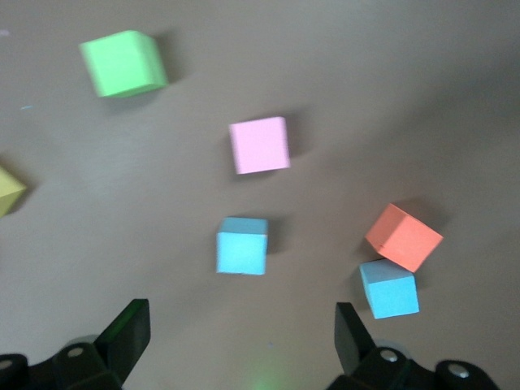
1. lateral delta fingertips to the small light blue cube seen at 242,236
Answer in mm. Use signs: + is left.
16
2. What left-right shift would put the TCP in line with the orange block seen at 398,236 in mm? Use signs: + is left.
-187
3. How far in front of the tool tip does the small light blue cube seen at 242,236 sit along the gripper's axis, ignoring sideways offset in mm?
247
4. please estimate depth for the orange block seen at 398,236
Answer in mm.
408
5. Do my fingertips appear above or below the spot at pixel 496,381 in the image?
above
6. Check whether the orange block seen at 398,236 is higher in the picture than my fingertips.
yes
